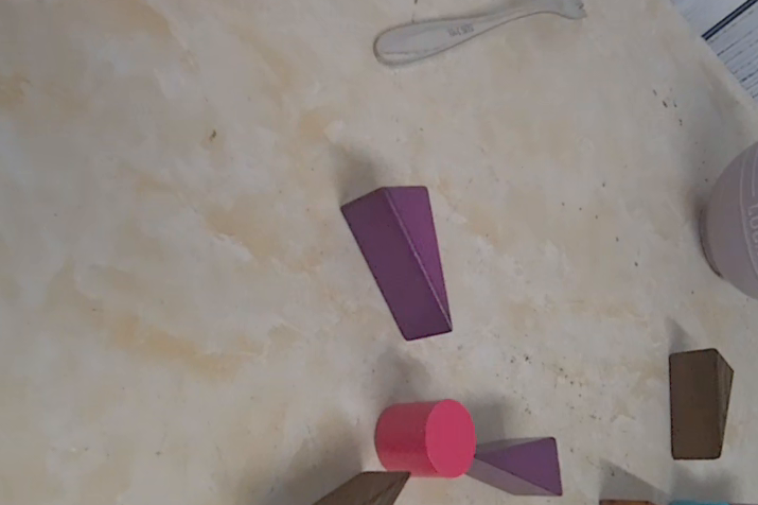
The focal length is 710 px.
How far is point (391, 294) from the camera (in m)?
0.31
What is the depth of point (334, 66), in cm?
31.6
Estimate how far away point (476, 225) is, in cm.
36.1
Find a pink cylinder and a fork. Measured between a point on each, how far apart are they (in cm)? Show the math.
Pink cylinder: at (423, 433), depth ≈ 28.2 cm
Fork: at (423, 39), depth ≈ 35.1 cm
Difference across the image ≈ 17.3 cm
Depth difference = 35.1 - 28.2 = 6.9 cm
Straight-line distance = √(difference across the image² + depth difference²) = √(17.3² + 6.9²) = 18.6 cm
